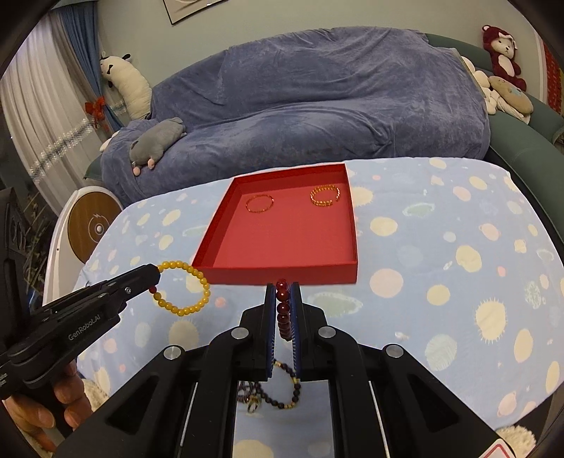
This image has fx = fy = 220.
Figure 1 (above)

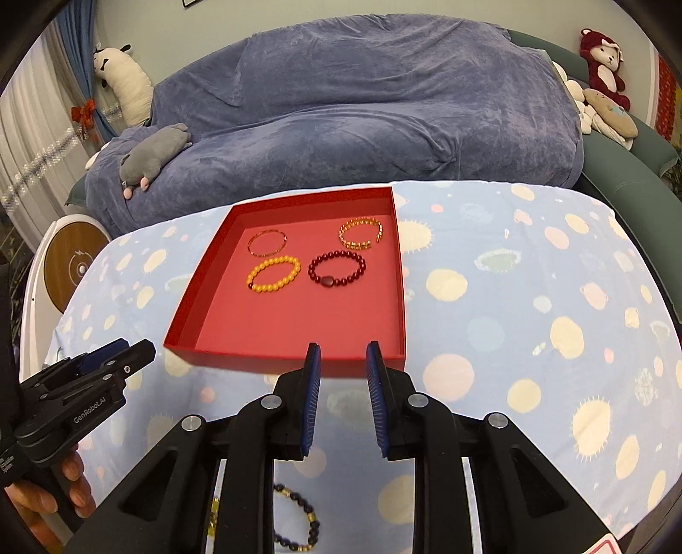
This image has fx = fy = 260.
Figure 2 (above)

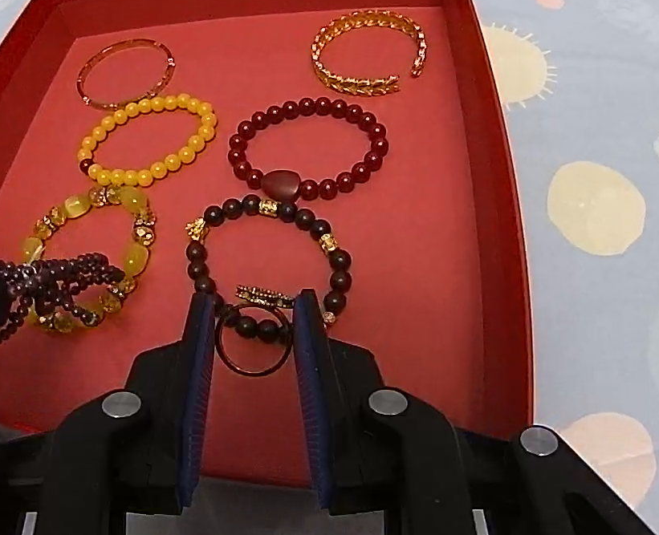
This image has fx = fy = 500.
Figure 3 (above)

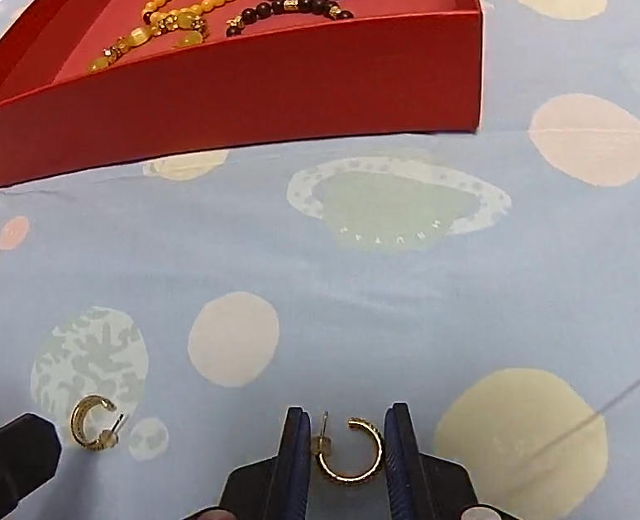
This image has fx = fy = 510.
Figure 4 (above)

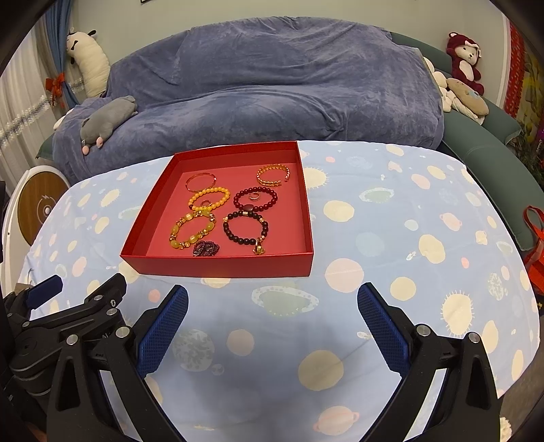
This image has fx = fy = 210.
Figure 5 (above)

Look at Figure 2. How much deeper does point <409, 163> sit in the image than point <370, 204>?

409 mm

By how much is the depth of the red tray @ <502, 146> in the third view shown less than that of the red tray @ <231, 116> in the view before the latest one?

33 mm

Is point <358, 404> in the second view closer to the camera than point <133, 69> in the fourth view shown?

no

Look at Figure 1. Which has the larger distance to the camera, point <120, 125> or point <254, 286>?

point <120, 125>

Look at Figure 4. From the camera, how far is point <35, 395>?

156 mm

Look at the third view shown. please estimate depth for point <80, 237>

203 mm

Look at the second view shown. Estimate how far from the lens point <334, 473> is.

179 mm

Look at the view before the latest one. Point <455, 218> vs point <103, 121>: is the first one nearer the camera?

yes

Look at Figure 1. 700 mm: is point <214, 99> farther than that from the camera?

yes

